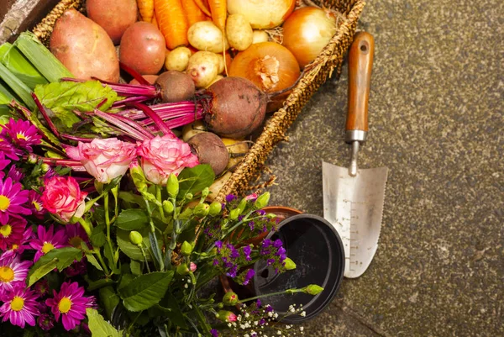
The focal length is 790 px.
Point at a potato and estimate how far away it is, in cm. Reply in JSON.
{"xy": [84, 48], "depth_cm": 90.0}
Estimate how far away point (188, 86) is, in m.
0.91
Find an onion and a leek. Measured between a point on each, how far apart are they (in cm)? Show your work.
Onion: pixel (266, 66), depth ≈ 93.1 cm
Leek: pixel (41, 57), depth ≈ 86.9 cm
Offset in the image plane ≈ 24.9 cm
Depth offset = 93.1 - 86.9 = 6.2 cm
Total distance = √(offset in the image plane² + depth offset²) = √(24.9² + 6.2²) = 25.7 cm
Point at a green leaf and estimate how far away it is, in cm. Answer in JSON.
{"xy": [74, 99], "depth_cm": 84.6}
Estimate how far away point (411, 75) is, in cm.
103.6
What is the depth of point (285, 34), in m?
0.97
